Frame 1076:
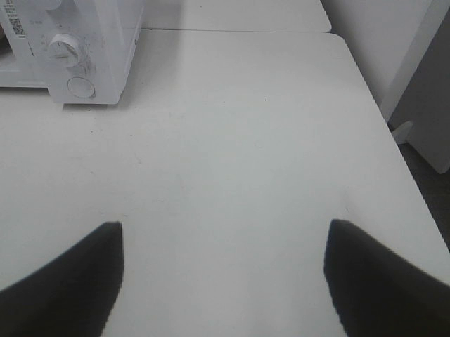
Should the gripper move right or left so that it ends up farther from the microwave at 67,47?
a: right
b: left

a

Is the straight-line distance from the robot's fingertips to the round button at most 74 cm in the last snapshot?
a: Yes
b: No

a

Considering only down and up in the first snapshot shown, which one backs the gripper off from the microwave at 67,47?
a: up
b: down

b

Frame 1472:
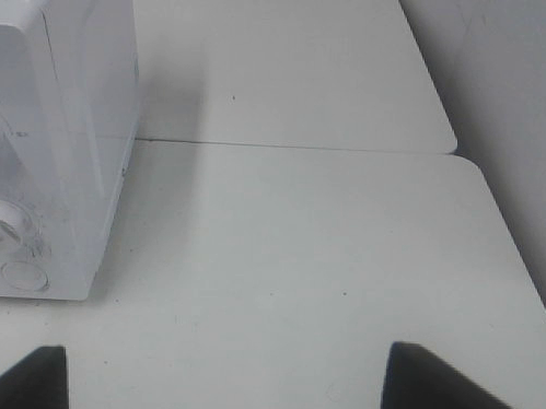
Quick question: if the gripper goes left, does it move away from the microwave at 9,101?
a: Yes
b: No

b

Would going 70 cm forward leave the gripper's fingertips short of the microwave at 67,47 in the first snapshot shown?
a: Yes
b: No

b

